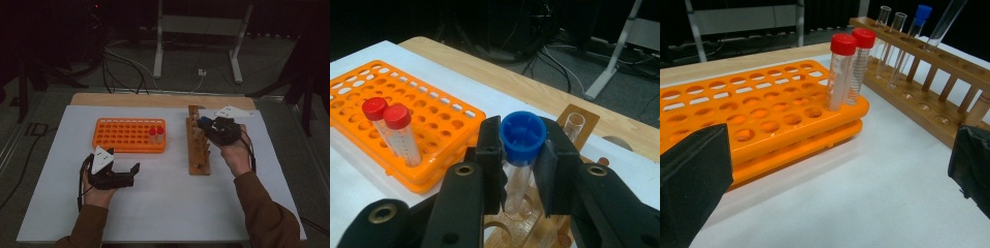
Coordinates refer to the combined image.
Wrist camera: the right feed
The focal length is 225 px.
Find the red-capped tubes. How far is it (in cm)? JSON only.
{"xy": [848, 66], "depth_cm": 19.2}
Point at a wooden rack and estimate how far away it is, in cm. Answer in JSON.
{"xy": [960, 78], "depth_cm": 23.5}
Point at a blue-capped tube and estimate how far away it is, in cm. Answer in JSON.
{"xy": [921, 15], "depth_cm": 27.0}
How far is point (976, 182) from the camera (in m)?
0.075
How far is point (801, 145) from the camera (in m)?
0.216
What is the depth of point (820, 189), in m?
0.209
